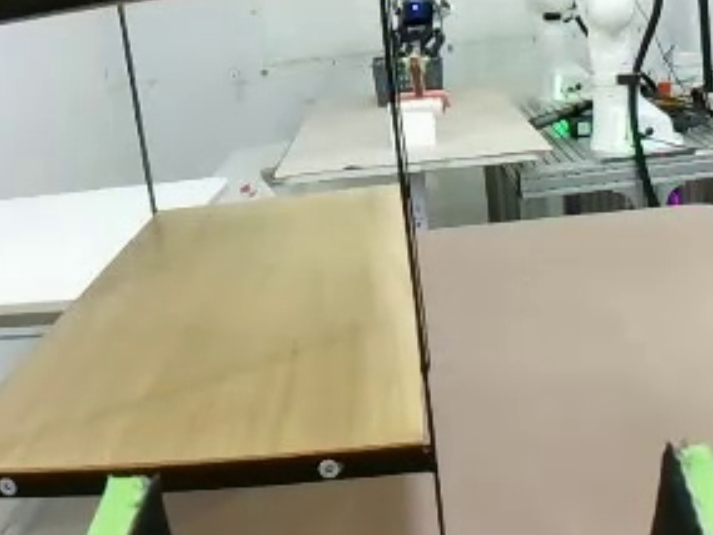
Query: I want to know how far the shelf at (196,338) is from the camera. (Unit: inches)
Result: The shelf at (196,338) sits about 17.3 in away.
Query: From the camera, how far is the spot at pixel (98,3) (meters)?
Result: Looks like 0.273 m.
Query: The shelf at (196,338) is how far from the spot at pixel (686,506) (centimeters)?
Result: roughly 33.9 cm
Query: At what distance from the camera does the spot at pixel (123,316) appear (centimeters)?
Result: 48.2 cm.
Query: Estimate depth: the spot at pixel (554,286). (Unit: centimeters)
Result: Somewhere near 89.4 cm.
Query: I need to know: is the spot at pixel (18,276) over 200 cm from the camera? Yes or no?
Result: No
